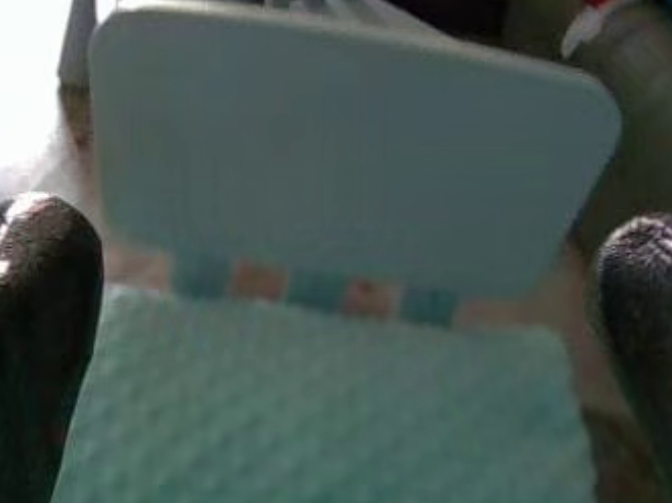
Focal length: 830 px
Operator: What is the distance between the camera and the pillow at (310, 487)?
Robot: 49.9 cm.
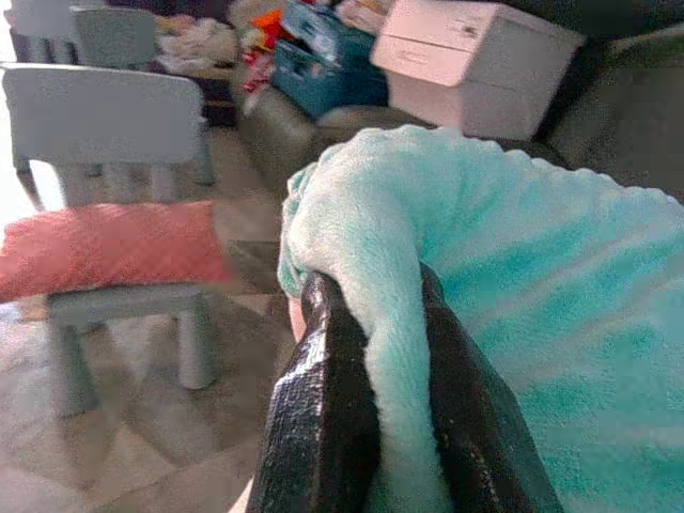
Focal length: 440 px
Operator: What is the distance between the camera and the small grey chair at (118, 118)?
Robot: 94.3 cm.
